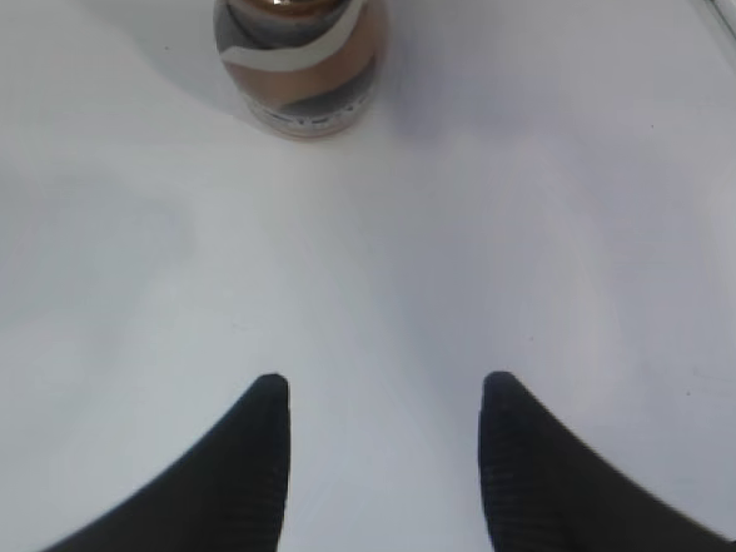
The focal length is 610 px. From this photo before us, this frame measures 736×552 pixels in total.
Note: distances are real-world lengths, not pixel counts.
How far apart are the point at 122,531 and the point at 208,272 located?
22.1 centimetres

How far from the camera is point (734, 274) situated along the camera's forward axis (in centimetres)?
29.8

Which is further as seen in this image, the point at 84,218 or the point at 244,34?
the point at 84,218

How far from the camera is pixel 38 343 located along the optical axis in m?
0.282

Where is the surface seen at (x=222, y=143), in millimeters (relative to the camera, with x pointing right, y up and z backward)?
(-67, 61, -282)

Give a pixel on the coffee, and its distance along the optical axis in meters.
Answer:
(301, 50), 0.174 meters

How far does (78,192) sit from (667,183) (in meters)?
0.274

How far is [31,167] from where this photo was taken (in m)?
0.277

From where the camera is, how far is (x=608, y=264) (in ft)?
0.965

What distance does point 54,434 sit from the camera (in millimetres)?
284

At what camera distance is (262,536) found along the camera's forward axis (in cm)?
9.9

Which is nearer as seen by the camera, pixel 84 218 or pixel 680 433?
pixel 84 218

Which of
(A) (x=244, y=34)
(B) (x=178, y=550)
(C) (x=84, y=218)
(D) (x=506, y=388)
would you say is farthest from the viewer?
(C) (x=84, y=218)

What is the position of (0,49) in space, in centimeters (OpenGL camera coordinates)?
(-16.2, 10.0, -27.3)

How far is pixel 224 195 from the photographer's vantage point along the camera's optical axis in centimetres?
28.3

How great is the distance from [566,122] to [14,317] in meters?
0.268

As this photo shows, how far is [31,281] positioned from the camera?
28.0 centimetres

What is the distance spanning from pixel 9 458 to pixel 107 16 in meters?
0.203
